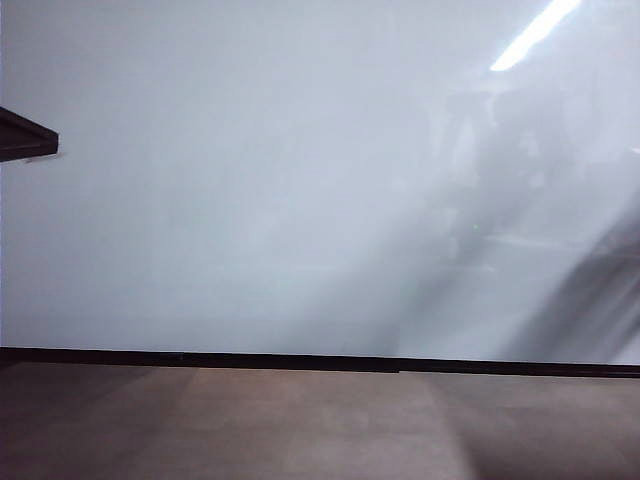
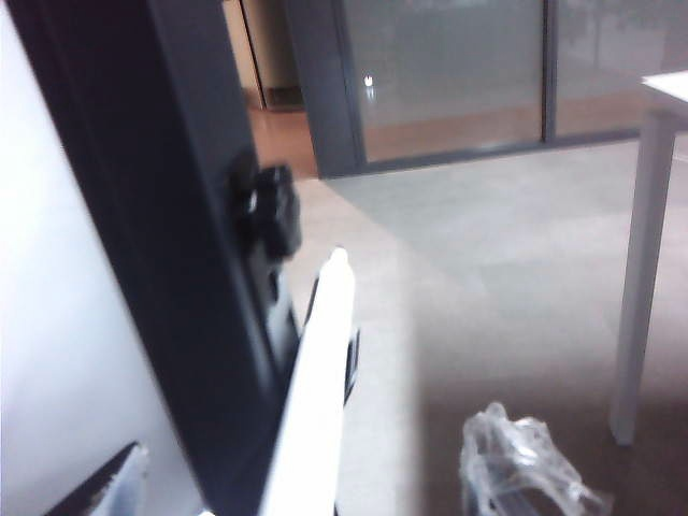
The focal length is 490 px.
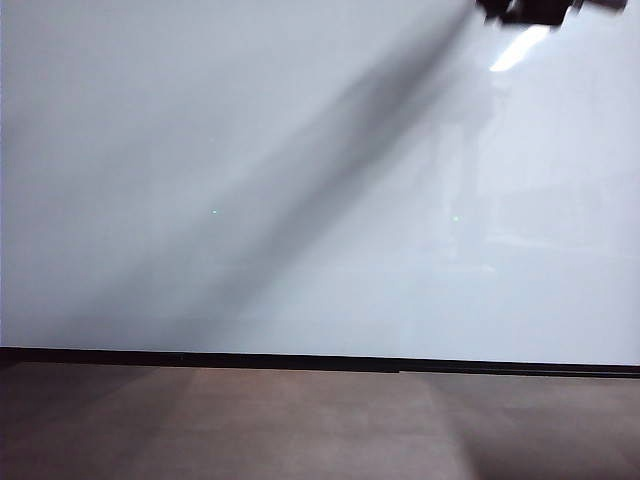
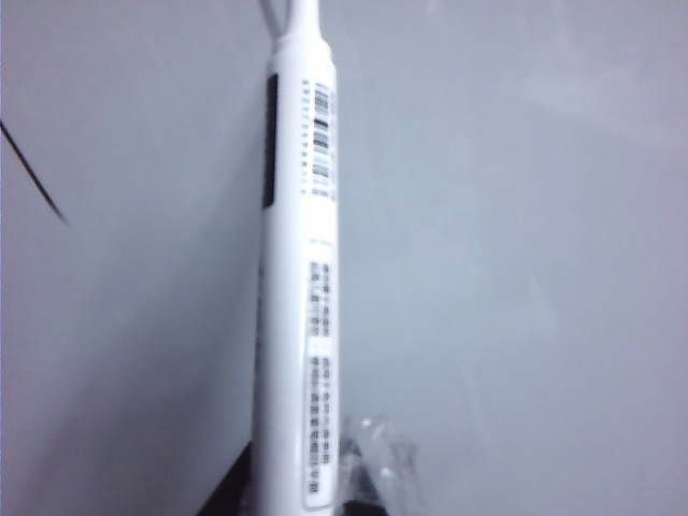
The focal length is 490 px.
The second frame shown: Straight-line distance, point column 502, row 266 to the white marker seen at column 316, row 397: 1.73 metres.
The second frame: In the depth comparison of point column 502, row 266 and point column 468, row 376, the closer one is point column 468, row 376.
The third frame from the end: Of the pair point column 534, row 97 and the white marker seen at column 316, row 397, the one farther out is point column 534, row 97.
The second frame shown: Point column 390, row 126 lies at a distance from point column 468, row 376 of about 1.63 metres.
